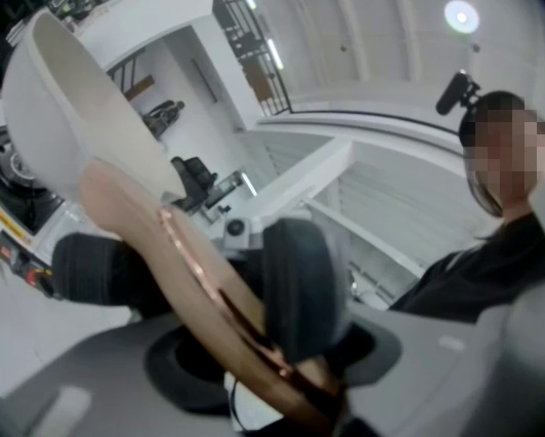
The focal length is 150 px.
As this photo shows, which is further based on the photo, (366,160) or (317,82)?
(317,82)

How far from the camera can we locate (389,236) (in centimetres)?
198.9

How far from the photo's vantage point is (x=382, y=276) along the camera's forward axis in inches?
36.56

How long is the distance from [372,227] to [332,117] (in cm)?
174.4

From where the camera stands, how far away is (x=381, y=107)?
2.803 metres

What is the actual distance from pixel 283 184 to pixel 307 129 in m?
1.125

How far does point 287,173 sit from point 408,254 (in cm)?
215.6

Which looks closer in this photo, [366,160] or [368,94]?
[366,160]

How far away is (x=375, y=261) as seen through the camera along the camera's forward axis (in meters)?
0.902

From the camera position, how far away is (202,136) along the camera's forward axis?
11.957 ft

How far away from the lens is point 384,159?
113.3cm

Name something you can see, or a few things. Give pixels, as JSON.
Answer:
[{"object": "black stove burner", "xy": [2, 171]}, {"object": "handle", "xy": [181, 260]}, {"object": "pan bowl", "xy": [56, 95]}]

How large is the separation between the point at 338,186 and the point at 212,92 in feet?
11.107

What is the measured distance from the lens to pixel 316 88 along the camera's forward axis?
13.856 ft

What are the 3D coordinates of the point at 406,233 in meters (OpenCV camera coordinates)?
(1.774, 0.186, 1.662)

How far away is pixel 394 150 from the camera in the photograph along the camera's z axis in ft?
3.265

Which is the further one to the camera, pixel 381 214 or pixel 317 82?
pixel 317 82

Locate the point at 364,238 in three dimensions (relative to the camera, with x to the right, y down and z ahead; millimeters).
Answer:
(516, 111, 789)
